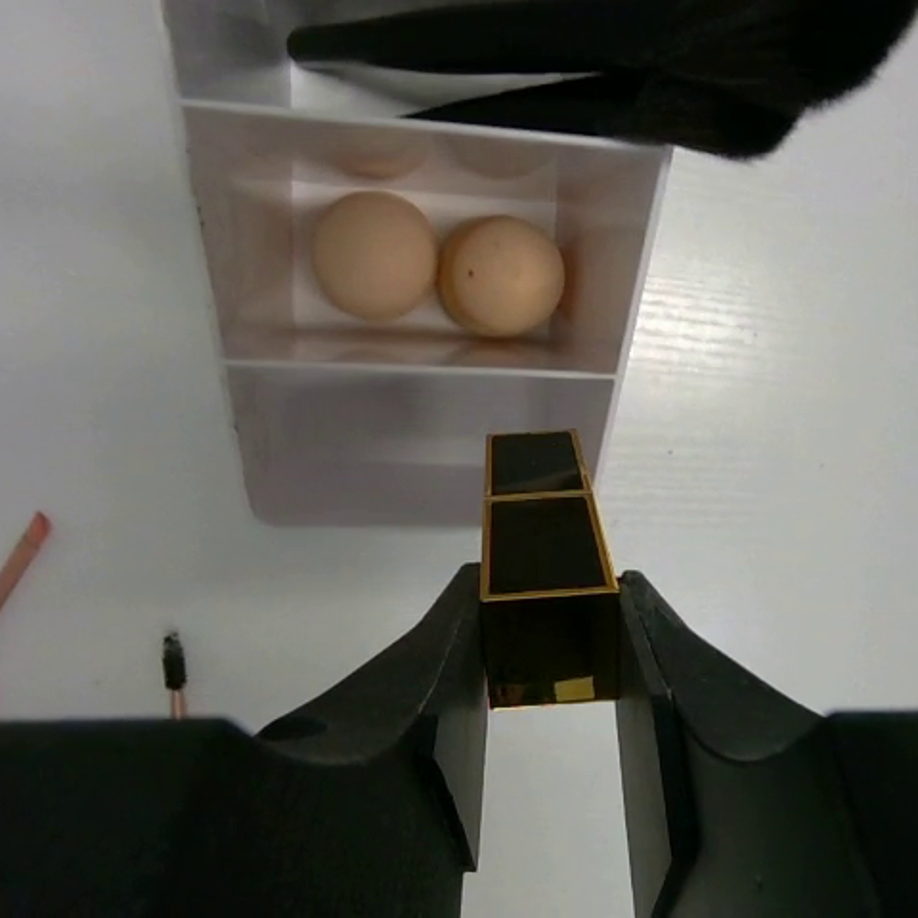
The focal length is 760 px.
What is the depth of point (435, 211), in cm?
25.0
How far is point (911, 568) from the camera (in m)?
0.326
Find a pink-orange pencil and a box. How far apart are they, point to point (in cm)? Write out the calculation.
Pink-orange pencil: pixel (37, 534), depth ≈ 25.3 cm
Box: pixel (364, 421), depth ≈ 26.3 cm
Offset in the image plane ≈ 11.6 cm
Depth offset = 26.3 - 25.3 = 1.0 cm
Distance = √(offset in the image plane² + depth offset²) = √(11.6² + 1.0²) = 11.6 cm
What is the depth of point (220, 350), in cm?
16.5
